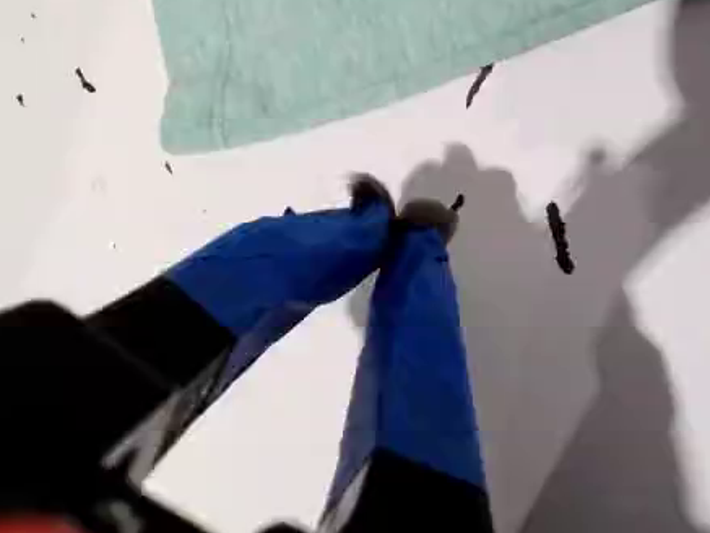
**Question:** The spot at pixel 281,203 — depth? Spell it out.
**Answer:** nineteen centimetres

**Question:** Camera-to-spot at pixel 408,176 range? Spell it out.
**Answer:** seventeen centimetres

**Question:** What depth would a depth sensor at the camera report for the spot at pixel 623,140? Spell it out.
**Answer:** fourteen centimetres

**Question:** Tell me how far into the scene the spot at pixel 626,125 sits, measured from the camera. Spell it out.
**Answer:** fourteen centimetres

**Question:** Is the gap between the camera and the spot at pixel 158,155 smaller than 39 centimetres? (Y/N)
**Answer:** Y

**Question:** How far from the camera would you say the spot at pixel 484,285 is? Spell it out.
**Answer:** sixteen centimetres

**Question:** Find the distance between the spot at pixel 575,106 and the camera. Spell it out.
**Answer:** fifteen centimetres

